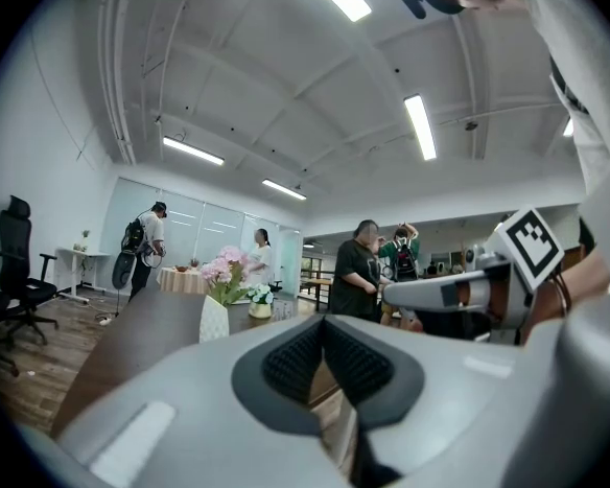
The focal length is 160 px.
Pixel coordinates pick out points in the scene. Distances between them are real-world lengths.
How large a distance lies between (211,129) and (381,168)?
4200mm

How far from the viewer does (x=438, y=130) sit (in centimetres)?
198.0

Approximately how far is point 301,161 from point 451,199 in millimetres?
3694

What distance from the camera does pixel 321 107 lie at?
7.324 ft

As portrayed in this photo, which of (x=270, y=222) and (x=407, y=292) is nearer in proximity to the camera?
(x=407, y=292)

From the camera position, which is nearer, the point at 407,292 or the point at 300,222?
the point at 407,292

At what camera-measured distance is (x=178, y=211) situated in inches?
118.87

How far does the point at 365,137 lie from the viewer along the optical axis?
2.789 meters

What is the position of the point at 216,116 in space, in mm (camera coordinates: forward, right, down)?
(2414, -1822, -2518)

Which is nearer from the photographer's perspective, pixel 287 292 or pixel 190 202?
pixel 190 202

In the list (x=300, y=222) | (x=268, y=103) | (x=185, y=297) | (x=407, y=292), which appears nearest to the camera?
(x=407, y=292)

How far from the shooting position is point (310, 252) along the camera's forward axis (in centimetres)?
626.0

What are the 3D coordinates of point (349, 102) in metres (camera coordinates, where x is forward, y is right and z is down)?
(2.062, 0.722, -2.421)

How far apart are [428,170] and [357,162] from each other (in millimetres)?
1754

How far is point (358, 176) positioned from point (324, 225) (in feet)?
6.027

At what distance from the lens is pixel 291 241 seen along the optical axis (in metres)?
5.302

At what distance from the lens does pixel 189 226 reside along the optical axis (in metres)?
3.185

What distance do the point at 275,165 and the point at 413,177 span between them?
345.4cm

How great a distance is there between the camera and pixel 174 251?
9.675ft

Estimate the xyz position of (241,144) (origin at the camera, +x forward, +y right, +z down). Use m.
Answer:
(2.992, -1.416, -2.152)

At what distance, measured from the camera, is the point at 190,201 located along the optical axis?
3.210m

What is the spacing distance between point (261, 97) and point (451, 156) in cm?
415.3

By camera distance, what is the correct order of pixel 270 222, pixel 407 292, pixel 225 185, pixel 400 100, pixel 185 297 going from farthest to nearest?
pixel 270 222 → pixel 225 185 → pixel 400 100 → pixel 185 297 → pixel 407 292
